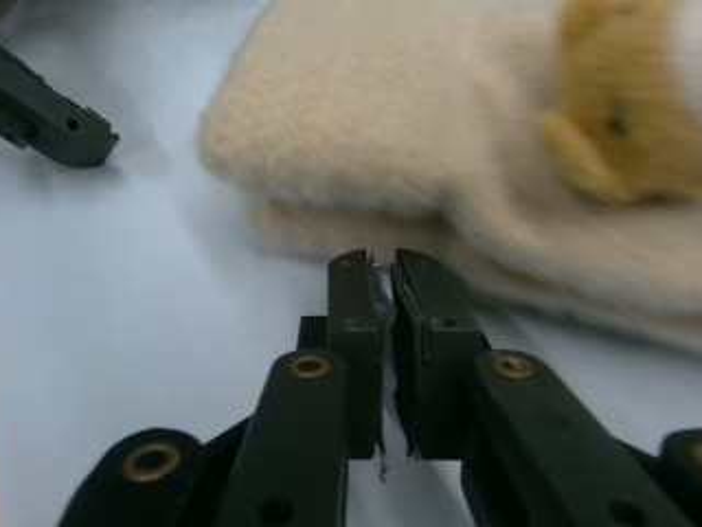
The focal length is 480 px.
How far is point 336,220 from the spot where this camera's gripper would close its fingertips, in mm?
19

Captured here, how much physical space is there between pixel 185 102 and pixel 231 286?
74 millimetres

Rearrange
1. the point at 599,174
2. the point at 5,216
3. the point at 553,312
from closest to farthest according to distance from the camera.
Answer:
the point at 599,174, the point at 553,312, the point at 5,216

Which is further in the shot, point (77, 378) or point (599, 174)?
point (77, 378)

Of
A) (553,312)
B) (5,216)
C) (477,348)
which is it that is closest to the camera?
(477,348)

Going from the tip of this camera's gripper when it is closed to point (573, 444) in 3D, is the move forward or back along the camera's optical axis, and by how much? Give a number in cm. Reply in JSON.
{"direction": "back", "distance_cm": 5.9}

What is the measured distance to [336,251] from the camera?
114mm

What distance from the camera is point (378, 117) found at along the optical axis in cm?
10.7

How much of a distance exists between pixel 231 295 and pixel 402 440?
0.060 metres

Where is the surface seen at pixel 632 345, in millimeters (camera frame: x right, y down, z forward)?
(66, 19, 113)

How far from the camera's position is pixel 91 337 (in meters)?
0.123

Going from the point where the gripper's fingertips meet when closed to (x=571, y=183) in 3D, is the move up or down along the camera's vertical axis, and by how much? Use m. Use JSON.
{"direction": "up", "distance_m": 0.023}

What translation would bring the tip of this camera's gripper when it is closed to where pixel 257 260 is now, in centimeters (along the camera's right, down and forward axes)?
(-3.2, -0.7, 1.9)

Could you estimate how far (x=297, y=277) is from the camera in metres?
0.129

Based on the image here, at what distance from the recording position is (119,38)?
18.0 centimetres

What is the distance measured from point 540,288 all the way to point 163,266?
98mm

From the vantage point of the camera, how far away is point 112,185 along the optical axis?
14.6cm

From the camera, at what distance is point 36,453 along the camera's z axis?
10.9cm

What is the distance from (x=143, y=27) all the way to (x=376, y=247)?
0.473 feet

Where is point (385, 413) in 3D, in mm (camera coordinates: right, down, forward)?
(7, 30, 94)

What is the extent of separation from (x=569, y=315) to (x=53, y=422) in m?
0.127

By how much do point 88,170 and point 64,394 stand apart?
71 millimetres

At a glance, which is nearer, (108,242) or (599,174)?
(599,174)

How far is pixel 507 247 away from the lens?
0.101 m

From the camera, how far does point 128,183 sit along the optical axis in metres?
0.146

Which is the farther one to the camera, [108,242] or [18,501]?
[108,242]

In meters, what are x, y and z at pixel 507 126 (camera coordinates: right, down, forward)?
(0.034, -0.030, 0.104)
